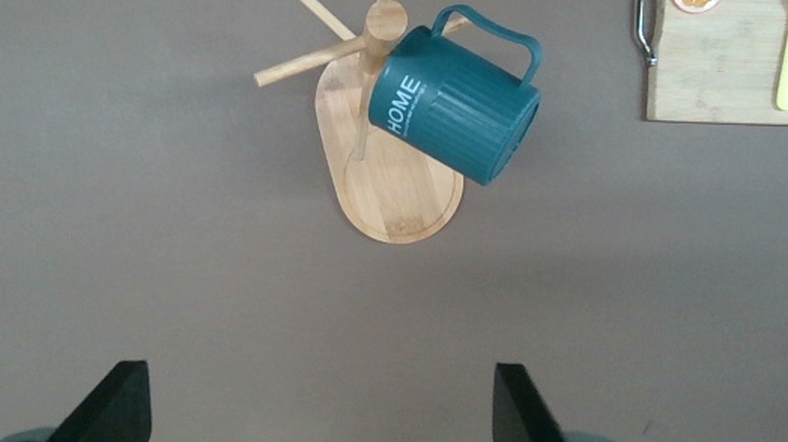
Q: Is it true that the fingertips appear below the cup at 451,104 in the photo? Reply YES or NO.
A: YES
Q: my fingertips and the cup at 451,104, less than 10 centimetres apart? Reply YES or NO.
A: NO
